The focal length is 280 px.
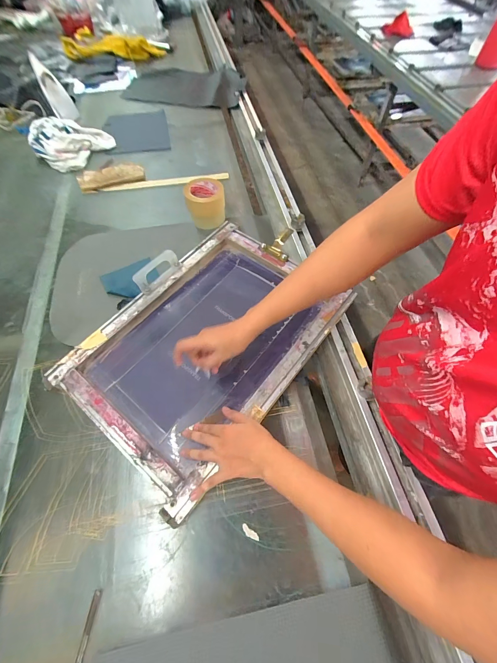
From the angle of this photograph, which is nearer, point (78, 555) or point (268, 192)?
point (78, 555)

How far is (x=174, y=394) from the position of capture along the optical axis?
0.577 meters

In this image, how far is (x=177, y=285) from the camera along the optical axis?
0.683m

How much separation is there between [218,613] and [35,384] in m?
0.523

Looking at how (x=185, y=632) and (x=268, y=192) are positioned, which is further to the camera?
(x=268, y=192)

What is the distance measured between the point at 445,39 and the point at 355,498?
7.684 feet

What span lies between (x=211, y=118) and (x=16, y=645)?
149.4 centimetres

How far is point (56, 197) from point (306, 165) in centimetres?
176.4

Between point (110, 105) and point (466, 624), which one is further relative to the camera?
point (110, 105)

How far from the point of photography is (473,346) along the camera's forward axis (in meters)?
0.257

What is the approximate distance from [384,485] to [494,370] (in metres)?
0.342

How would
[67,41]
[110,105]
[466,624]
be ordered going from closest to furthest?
[466,624] < [110,105] < [67,41]

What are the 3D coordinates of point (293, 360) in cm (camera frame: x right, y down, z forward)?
(9.1, 6.0, 57.4)

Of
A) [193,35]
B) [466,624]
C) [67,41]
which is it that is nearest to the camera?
[466,624]

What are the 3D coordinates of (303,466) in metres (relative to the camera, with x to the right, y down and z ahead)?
(0.078, 0.191, 0.402)

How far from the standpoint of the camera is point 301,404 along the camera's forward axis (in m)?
0.583

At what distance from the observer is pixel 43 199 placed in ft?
2.889

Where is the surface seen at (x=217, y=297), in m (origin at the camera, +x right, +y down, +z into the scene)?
(-0.072, -0.081, 0.666)

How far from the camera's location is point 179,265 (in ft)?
2.258

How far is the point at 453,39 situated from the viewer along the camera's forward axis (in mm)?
1533

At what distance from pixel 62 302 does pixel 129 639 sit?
0.638 m

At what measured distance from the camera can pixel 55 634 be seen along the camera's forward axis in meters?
0.397

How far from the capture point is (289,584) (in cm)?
43.5
